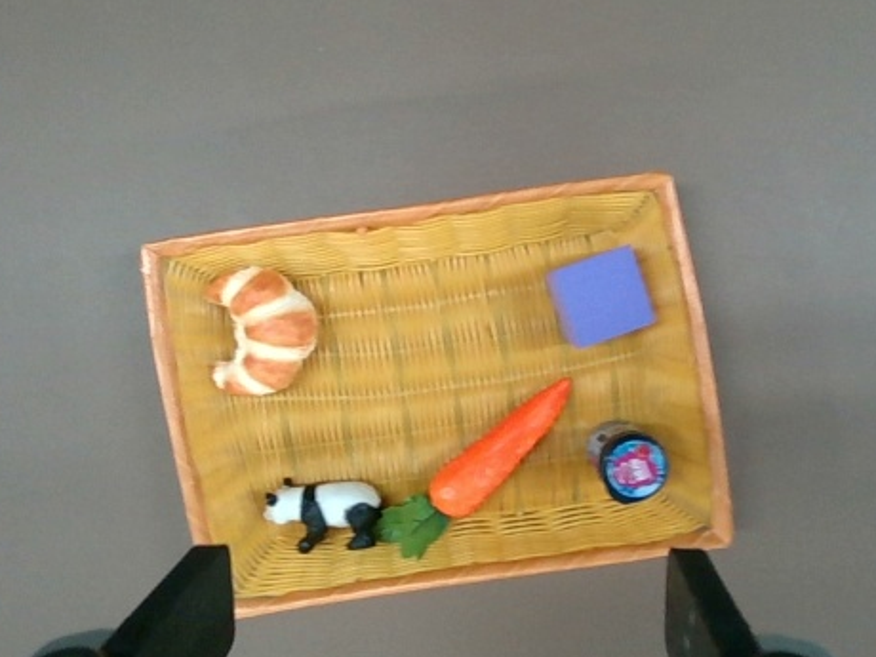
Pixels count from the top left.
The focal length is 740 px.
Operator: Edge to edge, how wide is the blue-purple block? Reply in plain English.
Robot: roughly 6.6 centimetres
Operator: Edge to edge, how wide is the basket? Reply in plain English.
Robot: roughly 27.7 centimetres
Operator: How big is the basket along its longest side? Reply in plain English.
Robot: I'd put the basket at 40.2 centimetres.
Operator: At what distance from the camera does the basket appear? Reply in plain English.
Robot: About 60.2 centimetres.
